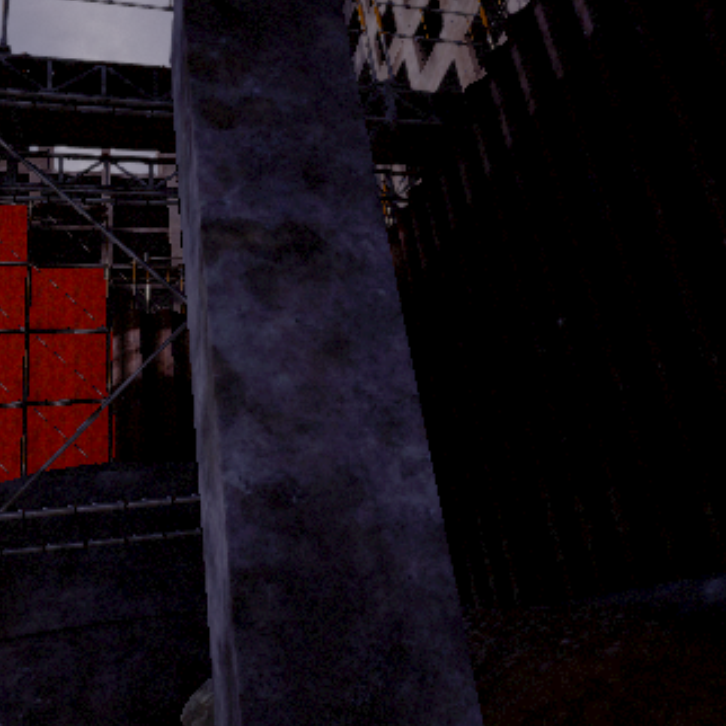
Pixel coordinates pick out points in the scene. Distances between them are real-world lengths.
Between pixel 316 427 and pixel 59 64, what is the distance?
643 centimetres

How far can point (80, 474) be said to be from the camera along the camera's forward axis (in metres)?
7.50

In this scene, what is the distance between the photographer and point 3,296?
37.8 meters

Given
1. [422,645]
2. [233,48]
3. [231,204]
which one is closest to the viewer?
[422,645]

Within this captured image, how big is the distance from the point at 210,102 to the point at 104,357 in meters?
38.1

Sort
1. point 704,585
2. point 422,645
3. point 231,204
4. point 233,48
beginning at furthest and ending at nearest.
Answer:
point 704,585
point 233,48
point 231,204
point 422,645

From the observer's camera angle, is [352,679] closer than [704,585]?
Yes

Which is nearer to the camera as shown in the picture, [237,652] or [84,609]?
[237,652]

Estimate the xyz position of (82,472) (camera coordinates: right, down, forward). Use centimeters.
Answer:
(-297, 115, 763)

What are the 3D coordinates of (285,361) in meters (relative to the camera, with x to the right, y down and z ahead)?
(-0.23, -0.01, 2.10)

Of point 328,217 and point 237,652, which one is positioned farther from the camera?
point 328,217

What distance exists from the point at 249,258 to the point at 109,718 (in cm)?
612

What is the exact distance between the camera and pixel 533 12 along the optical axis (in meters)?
7.18

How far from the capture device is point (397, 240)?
35.2ft

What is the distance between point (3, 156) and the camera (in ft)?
26.1

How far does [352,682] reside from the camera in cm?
182

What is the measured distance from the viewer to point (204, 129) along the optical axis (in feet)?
7.68

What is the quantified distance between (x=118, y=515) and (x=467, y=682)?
6239 millimetres

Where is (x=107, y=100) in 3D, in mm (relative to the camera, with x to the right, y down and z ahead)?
(-2460, -2520, 6809)

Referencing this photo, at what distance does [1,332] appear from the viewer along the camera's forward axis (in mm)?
37009

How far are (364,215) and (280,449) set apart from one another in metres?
0.86

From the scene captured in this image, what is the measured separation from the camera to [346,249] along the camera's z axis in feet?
7.60

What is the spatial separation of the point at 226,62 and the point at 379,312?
3.47 feet
